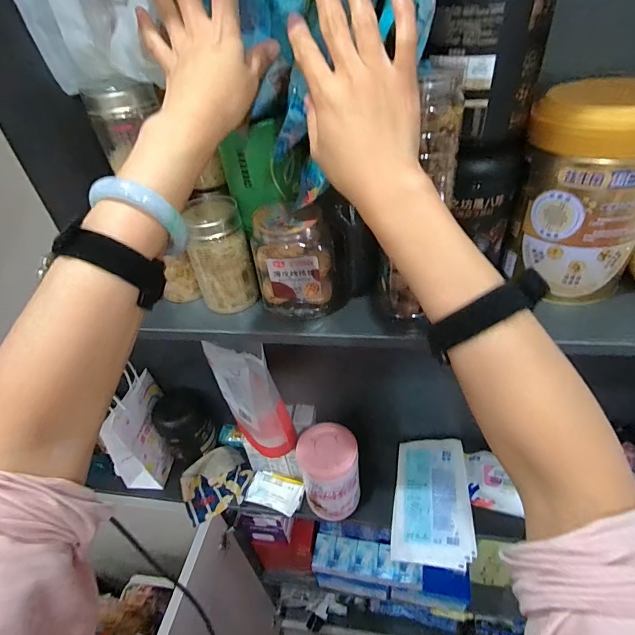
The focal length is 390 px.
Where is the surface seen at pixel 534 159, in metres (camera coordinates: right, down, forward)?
(0.212, -0.154, 0.382)

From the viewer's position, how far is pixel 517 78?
33.0 cm

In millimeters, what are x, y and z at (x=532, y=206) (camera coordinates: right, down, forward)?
(218, -113, 397)

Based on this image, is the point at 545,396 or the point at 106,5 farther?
the point at 106,5

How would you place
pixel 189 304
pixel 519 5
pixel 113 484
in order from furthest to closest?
1. pixel 113 484
2. pixel 189 304
3. pixel 519 5

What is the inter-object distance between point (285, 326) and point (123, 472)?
1.838 feet

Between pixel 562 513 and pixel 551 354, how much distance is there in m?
0.089

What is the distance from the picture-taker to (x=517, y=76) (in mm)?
329

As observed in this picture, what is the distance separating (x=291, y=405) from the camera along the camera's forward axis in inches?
31.21

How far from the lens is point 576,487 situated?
212mm

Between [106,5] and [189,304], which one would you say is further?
[189,304]

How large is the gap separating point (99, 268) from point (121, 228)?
0.031 metres

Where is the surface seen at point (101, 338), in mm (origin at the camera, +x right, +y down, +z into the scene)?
(-131, 12, 237)

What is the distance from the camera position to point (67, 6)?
1.097 ft

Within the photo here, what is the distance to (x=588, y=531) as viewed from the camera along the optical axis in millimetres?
194

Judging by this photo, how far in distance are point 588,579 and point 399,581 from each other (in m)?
0.906

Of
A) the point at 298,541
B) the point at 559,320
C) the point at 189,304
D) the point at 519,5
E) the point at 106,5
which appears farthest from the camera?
the point at 298,541

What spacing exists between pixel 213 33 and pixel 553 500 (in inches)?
15.27

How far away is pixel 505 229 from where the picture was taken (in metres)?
0.435

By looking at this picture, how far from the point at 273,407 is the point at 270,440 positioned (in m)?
0.094

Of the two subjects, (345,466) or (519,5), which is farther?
(345,466)

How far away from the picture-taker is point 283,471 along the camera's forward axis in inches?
30.54

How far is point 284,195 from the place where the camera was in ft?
1.419
